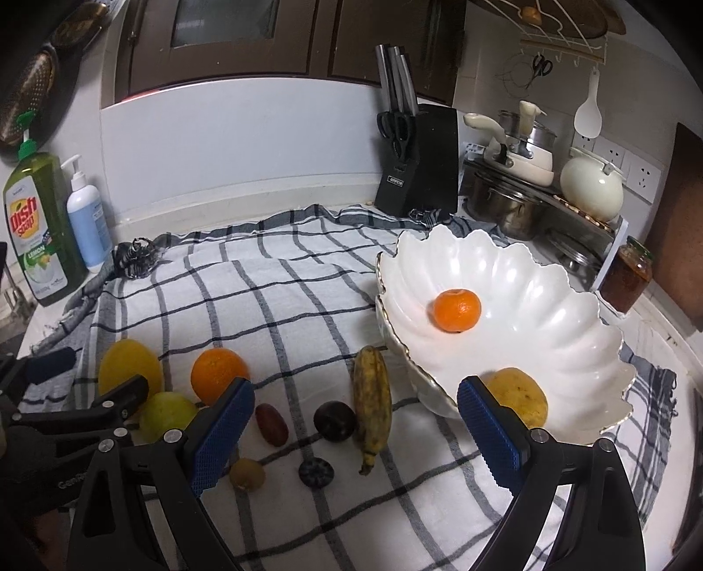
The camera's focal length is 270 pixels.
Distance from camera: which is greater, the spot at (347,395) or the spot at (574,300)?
The spot at (574,300) is more distant.
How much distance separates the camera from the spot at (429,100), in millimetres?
I'd estimate 494 mm.
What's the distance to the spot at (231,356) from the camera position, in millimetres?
I'd say 177 mm.
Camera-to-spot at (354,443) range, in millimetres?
Roughly 171 mm from the viewpoint.
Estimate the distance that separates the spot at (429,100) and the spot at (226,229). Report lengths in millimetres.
approx 535 mm
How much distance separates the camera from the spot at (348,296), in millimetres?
296 mm or so.
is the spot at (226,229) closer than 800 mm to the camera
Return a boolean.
true
